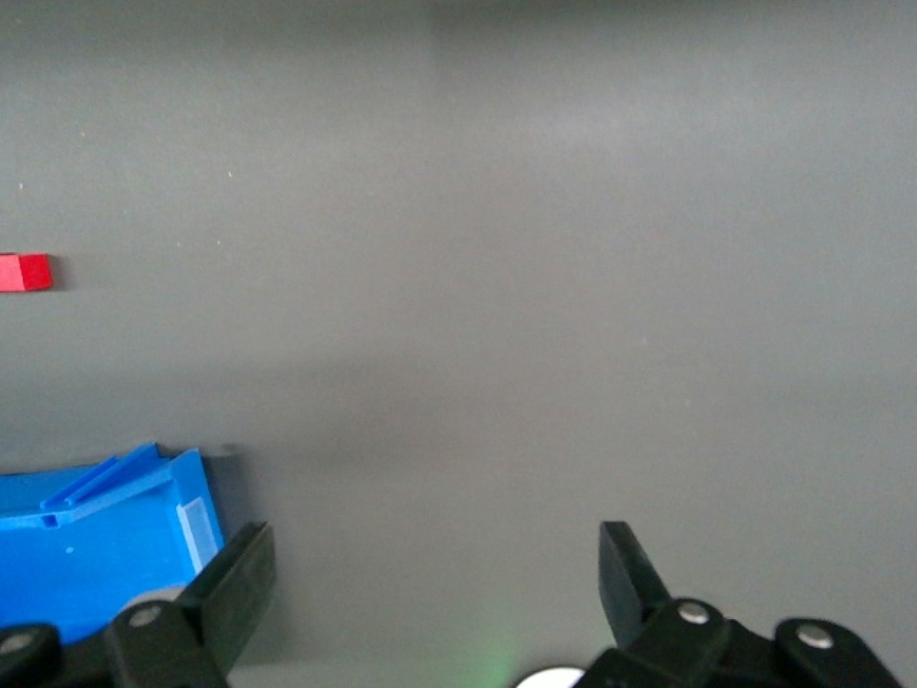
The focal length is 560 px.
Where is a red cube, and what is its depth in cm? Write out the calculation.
Position in the image: (23, 271)
Edges: (26, 254), (26, 290)
Apparent size = 290 − 254 = 36 px
True size ≈ 3.6 cm
Depth = focal length × true size / apparent size = 560 × 3.6 / 36 = 56.0 cm
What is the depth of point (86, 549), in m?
0.663
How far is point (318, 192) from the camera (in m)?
0.552
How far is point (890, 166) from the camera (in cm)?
52.9
